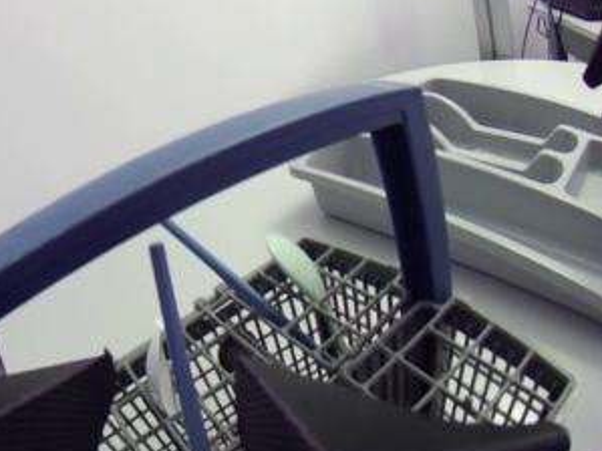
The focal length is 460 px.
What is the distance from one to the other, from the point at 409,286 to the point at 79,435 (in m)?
0.132

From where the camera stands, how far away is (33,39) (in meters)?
0.462

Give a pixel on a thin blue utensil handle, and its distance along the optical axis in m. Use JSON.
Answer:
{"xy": [180, 391], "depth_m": 0.106}

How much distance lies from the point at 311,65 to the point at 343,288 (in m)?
0.670

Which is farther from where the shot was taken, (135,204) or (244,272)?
(244,272)

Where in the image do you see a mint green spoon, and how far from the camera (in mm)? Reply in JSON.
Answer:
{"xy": [292, 268], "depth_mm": 180}

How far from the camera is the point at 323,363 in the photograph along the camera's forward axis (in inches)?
6.18

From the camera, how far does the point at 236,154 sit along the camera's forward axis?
8.9cm

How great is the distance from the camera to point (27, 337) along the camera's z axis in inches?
15.16

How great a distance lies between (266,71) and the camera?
0.723 meters

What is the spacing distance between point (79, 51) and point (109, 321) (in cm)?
35.8

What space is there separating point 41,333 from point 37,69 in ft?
1.083

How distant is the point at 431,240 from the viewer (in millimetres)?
153

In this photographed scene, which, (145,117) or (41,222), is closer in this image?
(41,222)

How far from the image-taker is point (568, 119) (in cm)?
45.4

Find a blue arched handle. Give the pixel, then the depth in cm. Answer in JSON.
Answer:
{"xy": [176, 172], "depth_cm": 8.2}

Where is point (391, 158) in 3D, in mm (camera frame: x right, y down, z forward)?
(29, -21, 139)

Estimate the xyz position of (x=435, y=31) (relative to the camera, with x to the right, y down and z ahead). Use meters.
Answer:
(0.350, -0.469, 1.020)

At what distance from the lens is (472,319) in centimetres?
16.1

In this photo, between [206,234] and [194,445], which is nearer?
[194,445]
